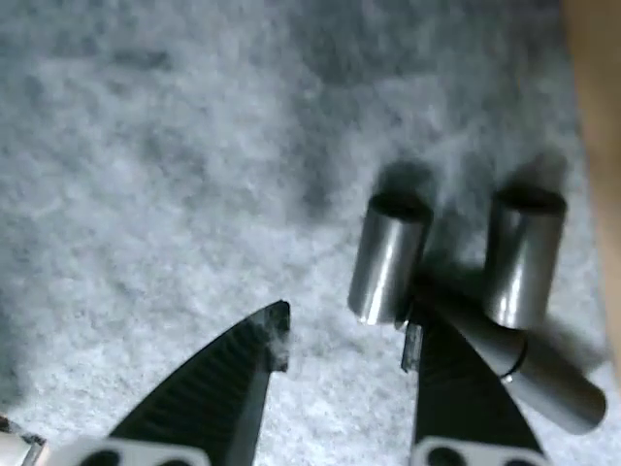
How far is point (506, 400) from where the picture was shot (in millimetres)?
89

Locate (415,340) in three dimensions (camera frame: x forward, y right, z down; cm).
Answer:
(11.2, 2.4, 2.7)

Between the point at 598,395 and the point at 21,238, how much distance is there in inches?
7.70

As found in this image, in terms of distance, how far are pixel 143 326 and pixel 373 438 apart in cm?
9.8

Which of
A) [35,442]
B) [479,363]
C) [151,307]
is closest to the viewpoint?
[479,363]

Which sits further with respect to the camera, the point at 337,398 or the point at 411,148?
the point at 337,398

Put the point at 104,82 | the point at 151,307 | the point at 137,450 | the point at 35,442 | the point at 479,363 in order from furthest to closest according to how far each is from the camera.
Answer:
the point at 35,442 > the point at 151,307 > the point at 104,82 > the point at 479,363 > the point at 137,450

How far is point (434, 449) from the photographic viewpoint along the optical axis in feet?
0.246

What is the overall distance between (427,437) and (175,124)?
0.102 metres

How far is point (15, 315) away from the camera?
0.167 metres

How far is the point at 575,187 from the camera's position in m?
0.119

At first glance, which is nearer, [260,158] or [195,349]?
[260,158]

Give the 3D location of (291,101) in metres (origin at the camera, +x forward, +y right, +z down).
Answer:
(0.118, -0.008, -0.036)

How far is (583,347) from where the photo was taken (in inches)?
5.66

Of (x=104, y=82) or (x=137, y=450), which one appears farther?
(x=104, y=82)

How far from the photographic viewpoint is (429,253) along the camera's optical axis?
134mm

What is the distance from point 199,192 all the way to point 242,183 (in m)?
0.014

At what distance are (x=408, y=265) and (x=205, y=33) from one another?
82mm

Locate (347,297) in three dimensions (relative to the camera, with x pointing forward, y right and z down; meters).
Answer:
(0.145, 0.009, 0.021)

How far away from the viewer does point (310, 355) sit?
0.158 m

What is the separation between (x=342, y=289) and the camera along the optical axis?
14.4 centimetres

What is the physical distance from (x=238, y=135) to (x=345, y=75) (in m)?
0.034

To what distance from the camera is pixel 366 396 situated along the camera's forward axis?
163 millimetres
